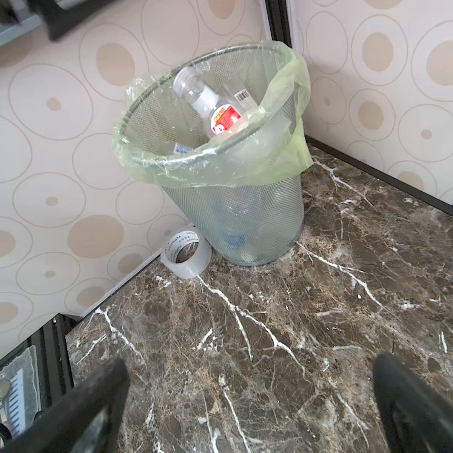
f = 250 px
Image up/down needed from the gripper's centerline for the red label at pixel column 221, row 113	Up
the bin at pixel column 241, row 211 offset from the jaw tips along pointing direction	11.0 inches
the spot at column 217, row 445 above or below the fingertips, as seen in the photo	Below
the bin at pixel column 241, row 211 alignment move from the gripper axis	0.3 inches to the left, 2.6 inches down
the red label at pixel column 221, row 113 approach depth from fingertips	13.3 inches
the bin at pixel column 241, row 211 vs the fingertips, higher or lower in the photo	Higher
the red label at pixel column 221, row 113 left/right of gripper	Left
